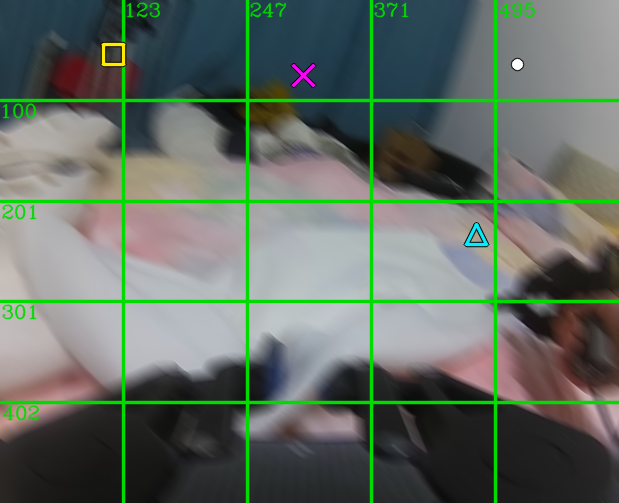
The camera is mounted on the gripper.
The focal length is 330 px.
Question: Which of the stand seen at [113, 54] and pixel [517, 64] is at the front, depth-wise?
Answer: The stand seen at [113, 54]

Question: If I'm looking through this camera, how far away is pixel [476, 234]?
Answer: ~735 millimetres

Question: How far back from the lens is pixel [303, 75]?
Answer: ~1570 millimetres

